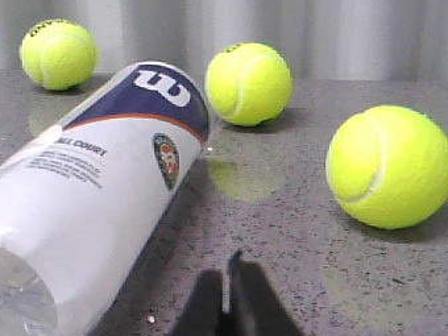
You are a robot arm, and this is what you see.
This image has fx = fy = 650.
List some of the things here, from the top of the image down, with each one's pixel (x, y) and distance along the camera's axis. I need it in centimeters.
yellow tennis ball: [57, 54]; 57.7 cm
yellow tennis ball: [247, 83]; 48.0 cm

